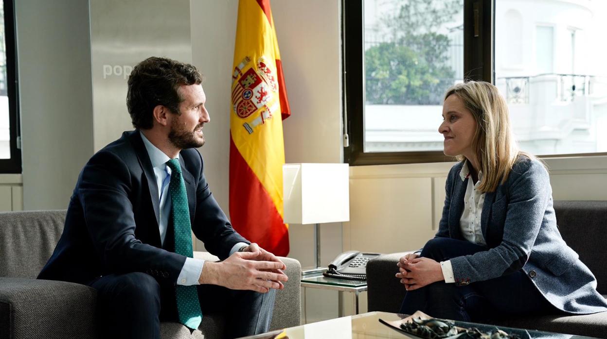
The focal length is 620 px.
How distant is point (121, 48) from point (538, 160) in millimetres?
2510

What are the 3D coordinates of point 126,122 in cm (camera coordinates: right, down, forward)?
(-105, -28, 368)

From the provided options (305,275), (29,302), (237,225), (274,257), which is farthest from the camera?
(237,225)

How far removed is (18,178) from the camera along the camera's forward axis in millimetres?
3801

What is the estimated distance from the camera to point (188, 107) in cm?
207

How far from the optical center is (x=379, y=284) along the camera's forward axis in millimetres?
2252

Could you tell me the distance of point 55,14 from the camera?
383 cm

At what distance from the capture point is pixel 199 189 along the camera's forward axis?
222 cm

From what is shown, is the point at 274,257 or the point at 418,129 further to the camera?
the point at 418,129

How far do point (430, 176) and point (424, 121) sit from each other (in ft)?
1.23

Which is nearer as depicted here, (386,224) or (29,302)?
(29,302)

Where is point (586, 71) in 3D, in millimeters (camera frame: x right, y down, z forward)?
(1326, -462, 2895)

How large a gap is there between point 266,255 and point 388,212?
5.14 ft

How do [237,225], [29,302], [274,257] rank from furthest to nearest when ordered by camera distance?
[237,225] > [274,257] > [29,302]

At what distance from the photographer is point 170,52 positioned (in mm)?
3719

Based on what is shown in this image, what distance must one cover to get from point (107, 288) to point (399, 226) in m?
2.00

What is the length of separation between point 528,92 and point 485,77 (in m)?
0.23

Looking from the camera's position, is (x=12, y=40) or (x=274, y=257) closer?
(x=274, y=257)

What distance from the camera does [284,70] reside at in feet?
12.4

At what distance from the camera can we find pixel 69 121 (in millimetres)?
3875

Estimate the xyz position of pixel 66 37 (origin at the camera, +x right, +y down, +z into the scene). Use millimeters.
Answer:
(-1483, -829, 3861)

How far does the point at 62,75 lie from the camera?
386 centimetres

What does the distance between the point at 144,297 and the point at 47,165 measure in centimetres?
251
